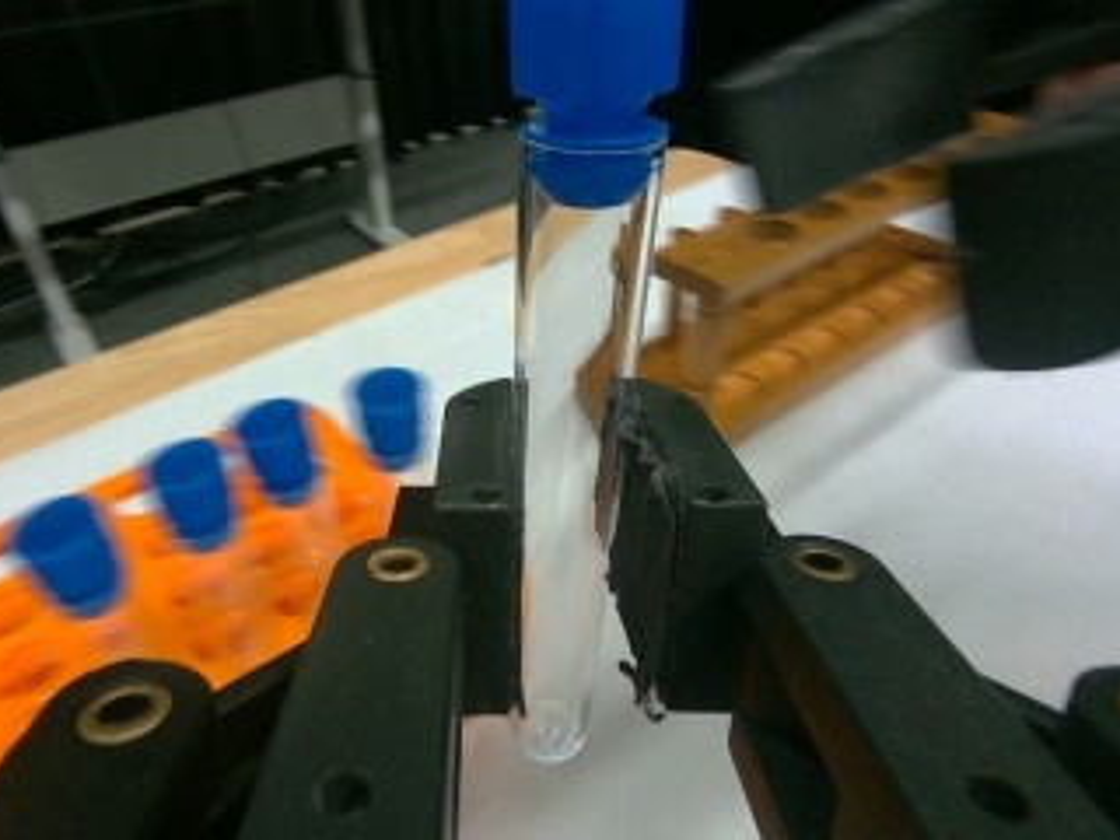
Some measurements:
- Which statement about distance from the camera is false: the test tube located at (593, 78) is nearer or the blue cap located at (187, 470) is nearer? Answer in JSON.
- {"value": "the blue cap is nearer"}
- Starting your eye at the blue cap located at (187, 470) in the image and moving it to the test tube, does your gaze move left or right? Answer in JSON.
- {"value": "right"}
- Moving rightward in the image from the blue cap located at (187, 470), is the gripper heading away from or toward the test tube? Answer in JSON.
- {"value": "toward"}
- If someone said the test tube is nearer the camera than the blue cap located at (187, 470), would they be right or wrong? Answer in JSON.
- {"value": "right"}
